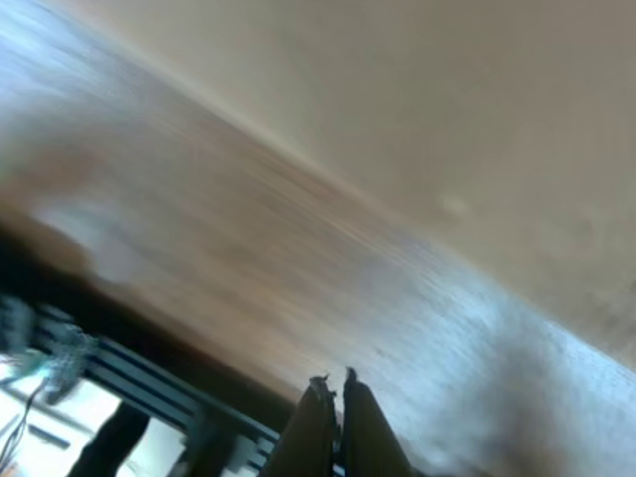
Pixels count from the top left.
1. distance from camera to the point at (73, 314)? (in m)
0.325 metres
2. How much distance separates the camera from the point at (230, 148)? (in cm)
24.2 centimetres
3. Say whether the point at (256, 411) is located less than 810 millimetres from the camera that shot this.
yes
